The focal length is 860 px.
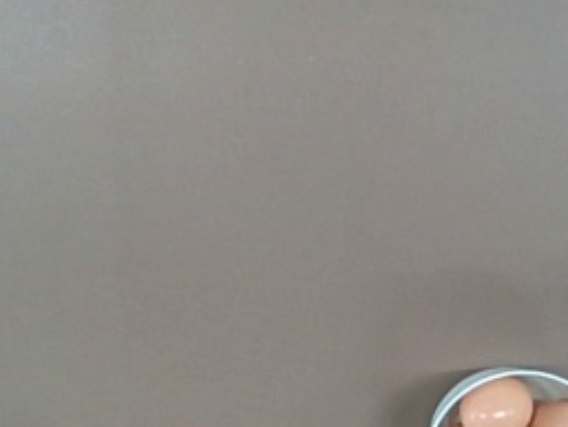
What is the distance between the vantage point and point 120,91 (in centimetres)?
53.4

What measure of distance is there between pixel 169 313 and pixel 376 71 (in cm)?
20.1

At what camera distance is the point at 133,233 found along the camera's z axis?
0.544 m

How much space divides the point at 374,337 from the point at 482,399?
8.0 cm

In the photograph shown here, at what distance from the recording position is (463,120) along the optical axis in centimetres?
53.5

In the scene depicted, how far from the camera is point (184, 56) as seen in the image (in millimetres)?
531

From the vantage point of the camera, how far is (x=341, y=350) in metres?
0.553

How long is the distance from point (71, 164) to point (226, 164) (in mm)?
97

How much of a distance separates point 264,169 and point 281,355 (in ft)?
0.397

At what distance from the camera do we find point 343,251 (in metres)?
0.545

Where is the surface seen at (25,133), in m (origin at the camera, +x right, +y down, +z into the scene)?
(-0.161, -0.049, 0.537)

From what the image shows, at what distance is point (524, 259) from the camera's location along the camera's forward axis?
54.5 centimetres

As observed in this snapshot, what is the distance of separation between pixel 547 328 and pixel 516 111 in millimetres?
141

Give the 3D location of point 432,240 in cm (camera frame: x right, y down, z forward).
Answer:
(9.4, 1.7, 54.4)

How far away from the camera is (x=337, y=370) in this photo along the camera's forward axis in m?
0.555

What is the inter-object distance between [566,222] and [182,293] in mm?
249

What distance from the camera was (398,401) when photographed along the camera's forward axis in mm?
557

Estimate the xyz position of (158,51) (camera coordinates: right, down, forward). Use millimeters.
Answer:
(-77, -99, 531)
